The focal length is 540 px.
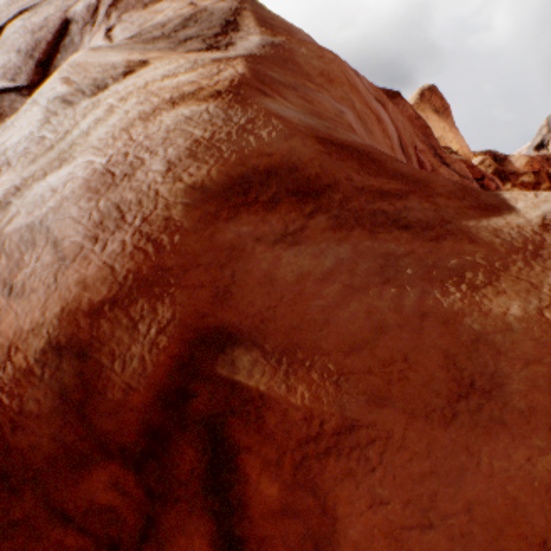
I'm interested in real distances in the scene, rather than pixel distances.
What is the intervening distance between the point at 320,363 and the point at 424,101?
208ft

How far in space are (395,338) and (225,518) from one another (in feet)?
4.68

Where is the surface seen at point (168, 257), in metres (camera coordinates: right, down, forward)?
(-0.66, -0.09, 3.56)

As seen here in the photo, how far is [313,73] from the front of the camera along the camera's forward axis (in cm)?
660

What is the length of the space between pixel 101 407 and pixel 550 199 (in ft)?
11.6

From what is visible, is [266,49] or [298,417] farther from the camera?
[266,49]

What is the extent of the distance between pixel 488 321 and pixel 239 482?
1688 millimetres

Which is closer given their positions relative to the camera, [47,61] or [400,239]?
[400,239]

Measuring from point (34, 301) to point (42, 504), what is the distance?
1.36 metres

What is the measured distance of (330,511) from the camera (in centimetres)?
280

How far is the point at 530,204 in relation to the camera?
401cm

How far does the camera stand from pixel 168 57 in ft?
20.9

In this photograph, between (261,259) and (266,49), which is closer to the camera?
(261,259)

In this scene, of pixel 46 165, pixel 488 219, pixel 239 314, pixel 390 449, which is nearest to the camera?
pixel 390 449

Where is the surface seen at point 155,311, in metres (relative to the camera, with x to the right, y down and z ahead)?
(-0.72, 0.24, 3.39)

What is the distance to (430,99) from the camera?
62804mm

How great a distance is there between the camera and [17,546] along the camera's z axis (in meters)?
3.62

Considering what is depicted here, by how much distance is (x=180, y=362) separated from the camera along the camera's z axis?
3196 millimetres

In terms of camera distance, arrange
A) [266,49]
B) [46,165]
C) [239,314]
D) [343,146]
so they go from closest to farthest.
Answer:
[239,314], [343,146], [46,165], [266,49]

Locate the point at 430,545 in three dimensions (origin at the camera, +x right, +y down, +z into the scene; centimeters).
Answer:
(82, 143, 262)

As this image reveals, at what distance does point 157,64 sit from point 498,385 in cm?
485

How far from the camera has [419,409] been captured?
9.00 ft

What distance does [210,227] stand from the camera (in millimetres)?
3617
